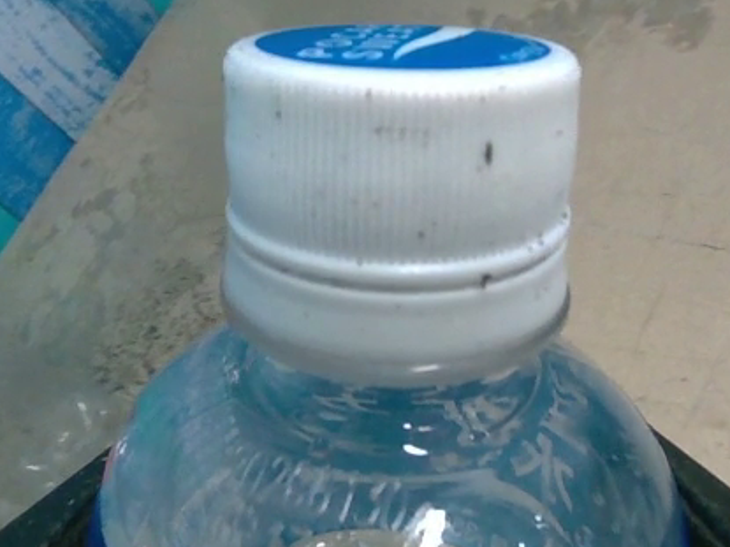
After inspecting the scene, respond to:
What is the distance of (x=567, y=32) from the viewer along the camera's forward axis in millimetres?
428

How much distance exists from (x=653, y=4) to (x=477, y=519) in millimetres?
429

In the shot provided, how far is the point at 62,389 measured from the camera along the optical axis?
450 mm

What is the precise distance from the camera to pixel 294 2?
62.1 centimetres

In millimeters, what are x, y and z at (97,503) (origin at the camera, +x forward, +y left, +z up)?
(73, 27, -24)

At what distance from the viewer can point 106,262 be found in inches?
20.15

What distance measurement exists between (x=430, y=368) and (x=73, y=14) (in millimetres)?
729

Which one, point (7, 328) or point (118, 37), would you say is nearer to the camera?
point (7, 328)

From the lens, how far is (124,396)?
421mm

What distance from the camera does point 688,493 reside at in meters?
0.072

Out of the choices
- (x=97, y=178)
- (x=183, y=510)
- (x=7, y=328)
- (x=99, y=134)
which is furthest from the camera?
(x=99, y=134)

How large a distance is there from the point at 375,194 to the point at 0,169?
655 millimetres

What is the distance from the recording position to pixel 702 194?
1.046 feet

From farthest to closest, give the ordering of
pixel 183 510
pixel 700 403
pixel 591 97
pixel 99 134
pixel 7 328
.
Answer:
1. pixel 99 134
2. pixel 7 328
3. pixel 591 97
4. pixel 700 403
5. pixel 183 510

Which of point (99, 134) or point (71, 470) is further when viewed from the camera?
point (99, 134)

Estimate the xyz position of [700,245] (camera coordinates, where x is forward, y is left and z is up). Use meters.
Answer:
(0.305, -0.152, 0.013)

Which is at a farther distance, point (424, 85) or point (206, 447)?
point (206, 447)

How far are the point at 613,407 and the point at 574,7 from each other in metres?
0.424

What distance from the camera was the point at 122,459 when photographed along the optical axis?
0.075 meters

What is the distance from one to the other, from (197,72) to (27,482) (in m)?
0.375

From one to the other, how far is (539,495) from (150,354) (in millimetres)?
398

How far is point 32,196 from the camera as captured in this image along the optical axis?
63.5 cm

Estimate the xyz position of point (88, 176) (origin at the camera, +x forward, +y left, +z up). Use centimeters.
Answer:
(60.2, 24.2, 8.5)
